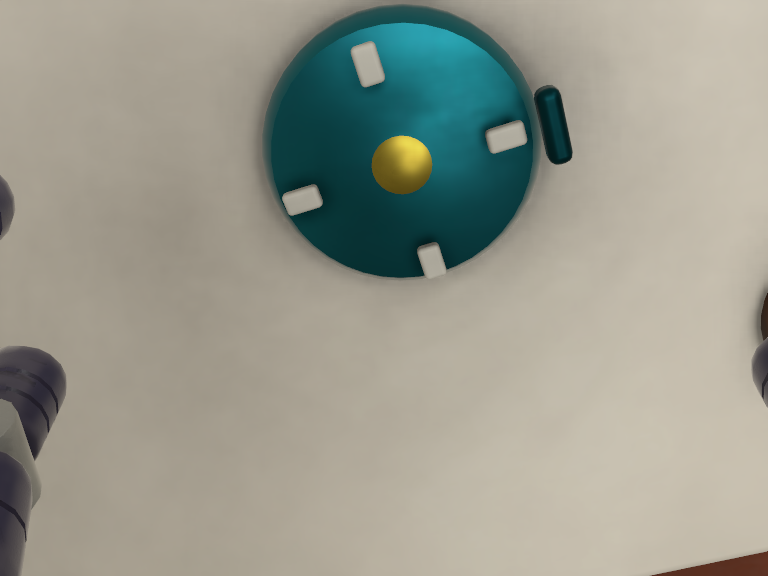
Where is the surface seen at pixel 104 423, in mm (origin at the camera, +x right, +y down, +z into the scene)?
(-160, 77, 402)

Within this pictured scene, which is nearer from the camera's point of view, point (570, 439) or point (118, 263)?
point (118, 263)

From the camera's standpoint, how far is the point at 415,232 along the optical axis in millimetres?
317

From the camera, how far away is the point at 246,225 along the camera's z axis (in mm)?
345

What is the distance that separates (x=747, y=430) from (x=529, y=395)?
12.8 centimetres

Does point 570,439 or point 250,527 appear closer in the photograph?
point 570,439

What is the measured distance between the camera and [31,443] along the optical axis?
191 mm

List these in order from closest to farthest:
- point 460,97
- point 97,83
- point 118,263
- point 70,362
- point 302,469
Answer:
point 460,97, point 97,83, point 118,263, point 70,362, point 302,469

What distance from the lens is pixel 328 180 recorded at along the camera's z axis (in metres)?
0.307

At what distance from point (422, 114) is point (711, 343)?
205 mm

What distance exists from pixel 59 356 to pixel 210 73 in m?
0.179

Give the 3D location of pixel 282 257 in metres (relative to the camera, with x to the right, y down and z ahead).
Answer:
(-0.051, -0.015, 0.353)

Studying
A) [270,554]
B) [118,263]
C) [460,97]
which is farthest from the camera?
[270,554]

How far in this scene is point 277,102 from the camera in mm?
298

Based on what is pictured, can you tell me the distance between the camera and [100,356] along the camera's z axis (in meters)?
0.381

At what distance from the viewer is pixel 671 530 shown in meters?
0.437

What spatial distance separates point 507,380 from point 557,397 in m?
0.031

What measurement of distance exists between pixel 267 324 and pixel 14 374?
17.7cm

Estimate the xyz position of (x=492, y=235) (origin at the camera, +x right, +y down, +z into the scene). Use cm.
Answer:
(5.0, -2.4, 32.3)

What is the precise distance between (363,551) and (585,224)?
251 millimetres

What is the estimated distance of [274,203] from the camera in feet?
1.114

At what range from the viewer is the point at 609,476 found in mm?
418

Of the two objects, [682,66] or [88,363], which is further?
[88,363]
